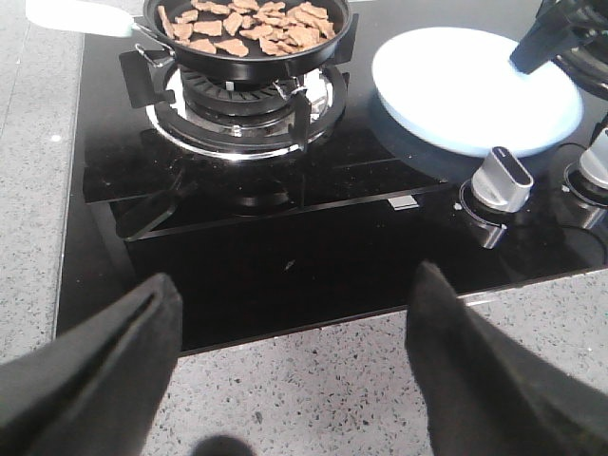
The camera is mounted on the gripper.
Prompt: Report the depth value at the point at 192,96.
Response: 39.1 centimeters.

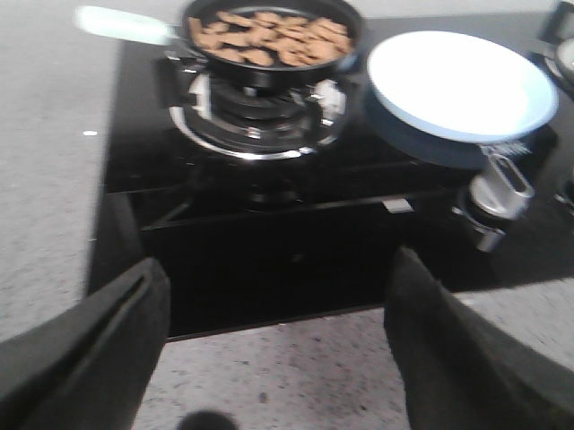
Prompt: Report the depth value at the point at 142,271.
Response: 9.8 centimeters.

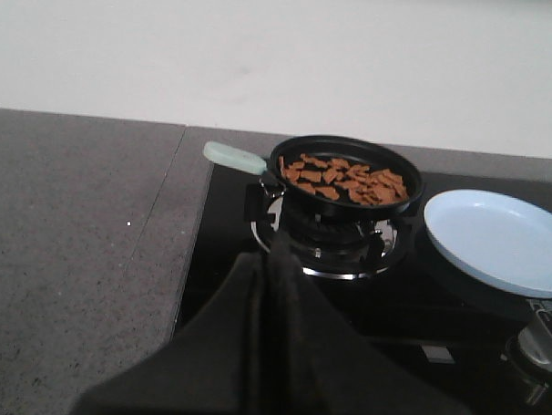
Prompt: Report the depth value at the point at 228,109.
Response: 73.5 centimeters.

